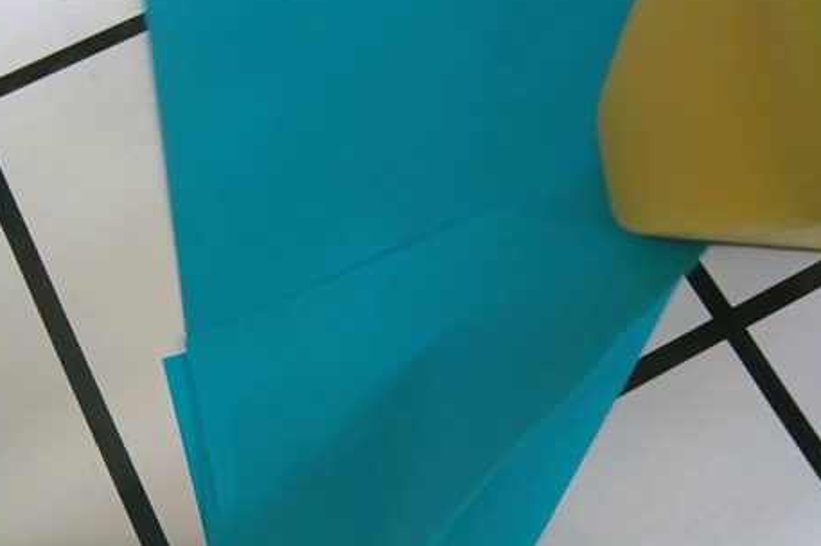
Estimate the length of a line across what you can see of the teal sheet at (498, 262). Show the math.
Physical span ~ 8.8 cm
Opposite edges: (182, 282), (698, 251)
Span in pixels = sqrt((698 - 182)**2 + (282 - 251)**2) = 517 px
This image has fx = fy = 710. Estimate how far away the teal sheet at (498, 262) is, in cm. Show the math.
Distance = focal length * physical span / span in pixels = 710 * 8.8 / 517 = 12.1 cm
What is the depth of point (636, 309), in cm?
11.7
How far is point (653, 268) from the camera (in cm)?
11.8
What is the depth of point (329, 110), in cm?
12.6
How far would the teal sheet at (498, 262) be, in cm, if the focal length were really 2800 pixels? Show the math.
Distance = focal length * physical span / span in pixels = 2800 * 8.8 / 517 = 47.7 cm
